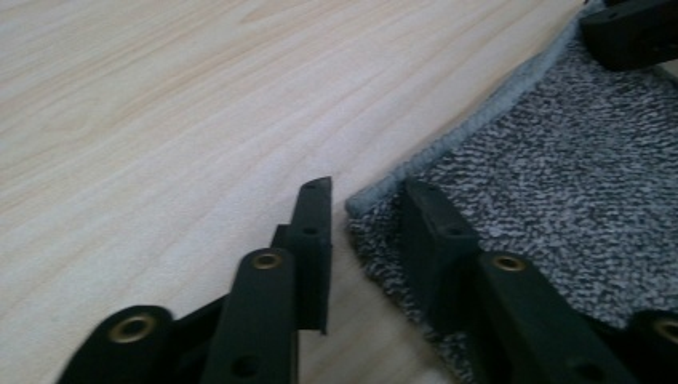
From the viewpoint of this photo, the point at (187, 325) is 66 millimetres away.
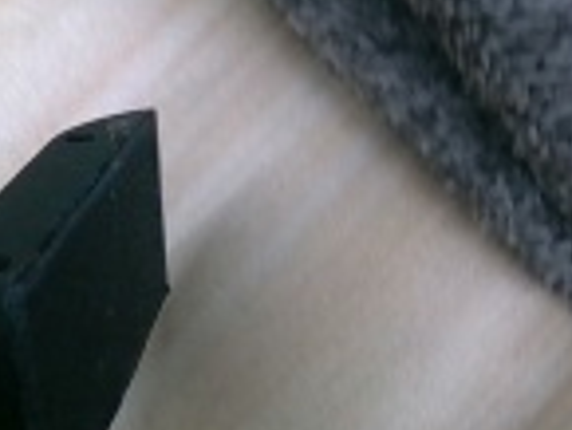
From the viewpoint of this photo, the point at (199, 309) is 113 millimetres away.
